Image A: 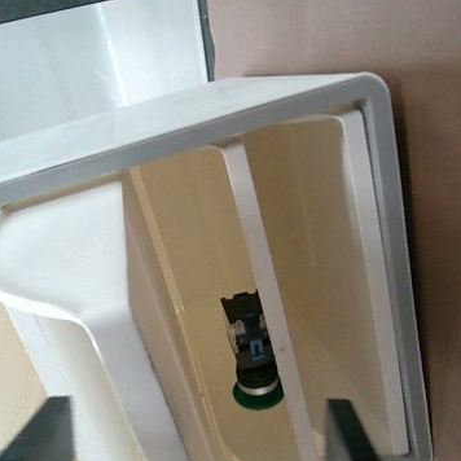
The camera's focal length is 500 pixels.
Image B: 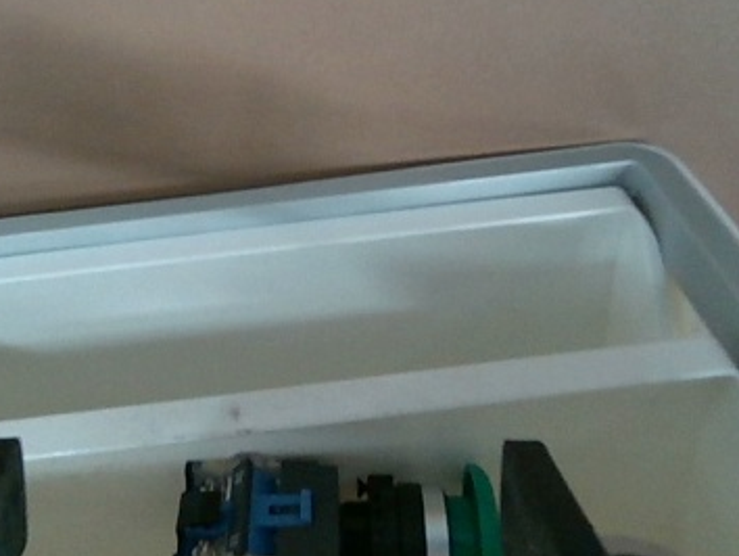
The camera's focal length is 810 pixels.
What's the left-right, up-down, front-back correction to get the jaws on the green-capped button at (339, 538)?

right by 1 inch, down by 1 inch and forward by 1 inch

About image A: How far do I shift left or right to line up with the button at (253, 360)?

right by 1 inch

